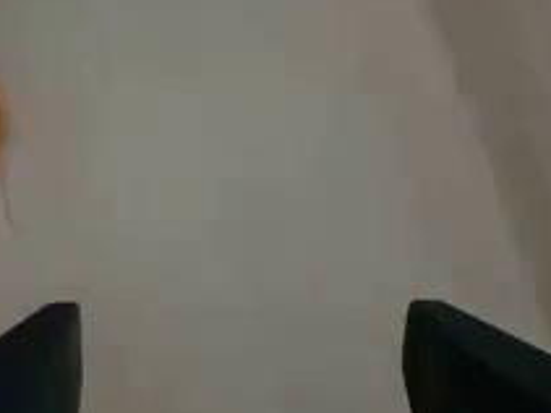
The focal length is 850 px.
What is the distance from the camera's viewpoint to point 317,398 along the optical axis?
16.9cm

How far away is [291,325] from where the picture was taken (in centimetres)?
17.1

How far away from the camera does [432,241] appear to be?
179 mm

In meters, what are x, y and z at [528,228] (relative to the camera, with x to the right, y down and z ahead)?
(0.051, 0.004, 0.183)

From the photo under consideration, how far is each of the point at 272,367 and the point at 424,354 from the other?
0.229 ft

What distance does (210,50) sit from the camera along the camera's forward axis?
7.03 inches

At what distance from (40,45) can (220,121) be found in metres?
0.041

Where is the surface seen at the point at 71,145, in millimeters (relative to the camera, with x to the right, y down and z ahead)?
(-42, -13, 170)

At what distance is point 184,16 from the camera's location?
179 millimetres

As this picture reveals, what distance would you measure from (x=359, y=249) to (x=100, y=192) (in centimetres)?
5.4

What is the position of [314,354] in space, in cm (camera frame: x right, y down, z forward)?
(0.7, 2.9, 17.1)

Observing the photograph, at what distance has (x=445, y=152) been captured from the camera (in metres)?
0.183

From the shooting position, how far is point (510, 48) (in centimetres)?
19.1

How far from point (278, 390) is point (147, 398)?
0.083 ft

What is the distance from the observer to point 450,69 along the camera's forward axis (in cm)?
18.7

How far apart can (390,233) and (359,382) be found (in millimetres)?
31

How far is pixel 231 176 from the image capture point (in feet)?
0.572
